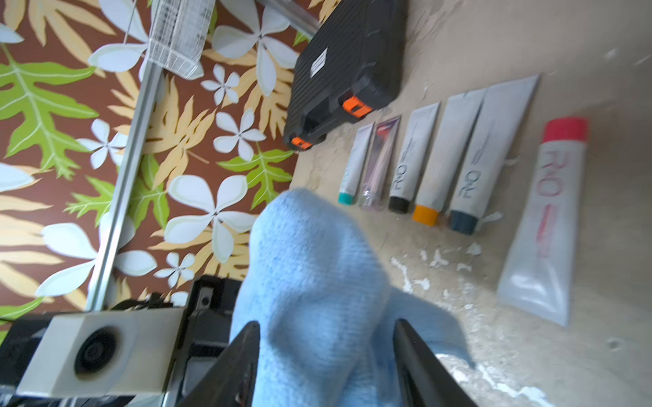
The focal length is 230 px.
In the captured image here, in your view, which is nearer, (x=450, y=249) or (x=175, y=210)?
(x=450, y=249)

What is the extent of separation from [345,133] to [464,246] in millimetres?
349

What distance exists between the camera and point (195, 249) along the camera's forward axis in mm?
680

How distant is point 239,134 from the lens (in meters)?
0.690

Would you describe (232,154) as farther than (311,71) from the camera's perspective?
Yes

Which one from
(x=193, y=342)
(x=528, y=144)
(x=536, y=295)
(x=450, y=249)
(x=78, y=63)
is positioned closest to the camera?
(x=193, y=342)

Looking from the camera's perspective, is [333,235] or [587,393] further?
[587,393]

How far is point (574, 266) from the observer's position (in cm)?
19.5

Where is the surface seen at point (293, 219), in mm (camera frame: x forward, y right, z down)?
(112, -15, 8)

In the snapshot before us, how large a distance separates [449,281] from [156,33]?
0.635 m

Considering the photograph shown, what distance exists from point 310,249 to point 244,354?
45 mm

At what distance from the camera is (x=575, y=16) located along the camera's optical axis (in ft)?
0.744

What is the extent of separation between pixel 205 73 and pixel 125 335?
2.170ft

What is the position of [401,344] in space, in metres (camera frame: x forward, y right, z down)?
(0.079, 0.027, 0.046)

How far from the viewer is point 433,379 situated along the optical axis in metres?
0.060

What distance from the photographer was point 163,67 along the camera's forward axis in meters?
0.546

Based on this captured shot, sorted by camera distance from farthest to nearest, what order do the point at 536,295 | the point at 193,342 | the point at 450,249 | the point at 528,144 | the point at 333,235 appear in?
1. the point at 450,249
2. the point at 528,144
3. the point at 536,295
4. the point at 193,342
5. the point at 333,235

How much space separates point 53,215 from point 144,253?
0.629ft

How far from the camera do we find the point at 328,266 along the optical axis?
103 mm

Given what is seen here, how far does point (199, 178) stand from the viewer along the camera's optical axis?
654 mm

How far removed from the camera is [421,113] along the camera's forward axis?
35.2 cm

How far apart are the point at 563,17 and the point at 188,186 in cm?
76.2

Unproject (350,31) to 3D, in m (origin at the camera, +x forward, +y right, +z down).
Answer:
(0.450, 0.051, -0.315)
